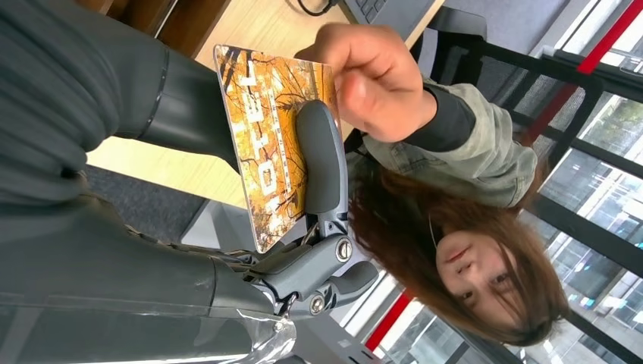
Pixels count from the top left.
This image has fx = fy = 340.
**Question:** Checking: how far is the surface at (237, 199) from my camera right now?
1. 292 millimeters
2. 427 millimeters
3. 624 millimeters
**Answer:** 3.

